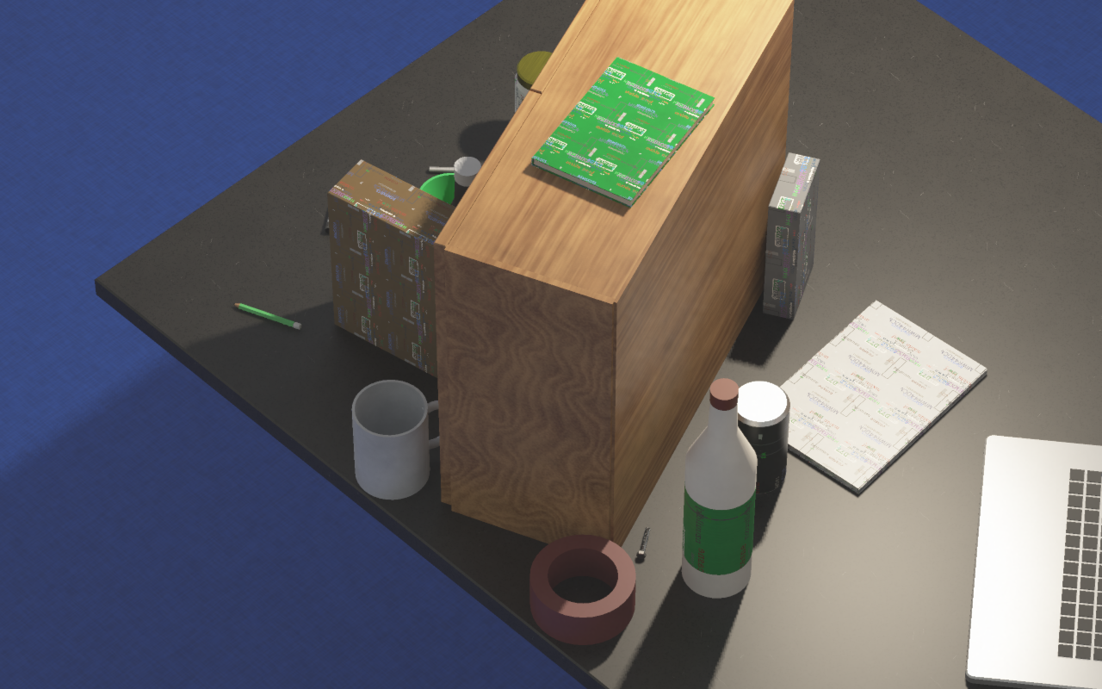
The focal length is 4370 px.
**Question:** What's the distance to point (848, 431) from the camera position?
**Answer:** 4.88 meters

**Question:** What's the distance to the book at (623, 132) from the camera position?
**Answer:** 4.60 meters

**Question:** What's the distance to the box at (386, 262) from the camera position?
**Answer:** 4.86 meters

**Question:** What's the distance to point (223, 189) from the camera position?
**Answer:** 6.42 meters

